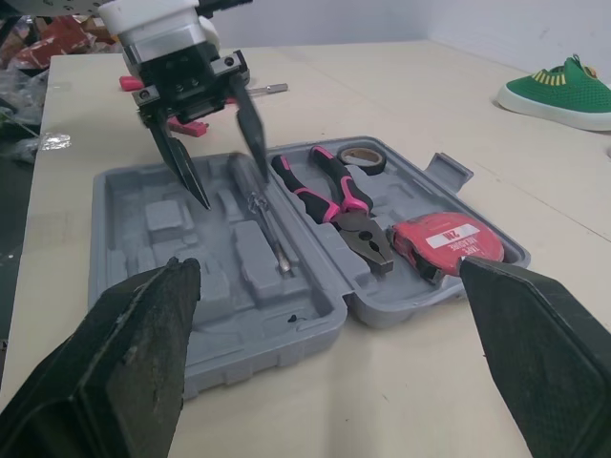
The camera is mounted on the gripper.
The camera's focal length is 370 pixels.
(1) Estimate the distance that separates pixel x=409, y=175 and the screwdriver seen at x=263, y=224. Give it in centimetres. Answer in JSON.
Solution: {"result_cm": 14.3}
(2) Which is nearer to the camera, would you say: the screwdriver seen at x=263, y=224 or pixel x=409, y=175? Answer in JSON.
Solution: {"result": "screwdriver seen at x=263, y=224"}
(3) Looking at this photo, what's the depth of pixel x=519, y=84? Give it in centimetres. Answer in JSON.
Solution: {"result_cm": 54.6}
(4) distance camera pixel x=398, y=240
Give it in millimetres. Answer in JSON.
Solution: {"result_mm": 246}
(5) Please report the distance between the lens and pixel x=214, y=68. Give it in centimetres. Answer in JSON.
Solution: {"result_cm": 23.6}
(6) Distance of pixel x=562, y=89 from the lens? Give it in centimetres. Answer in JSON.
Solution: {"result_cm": 50.7}
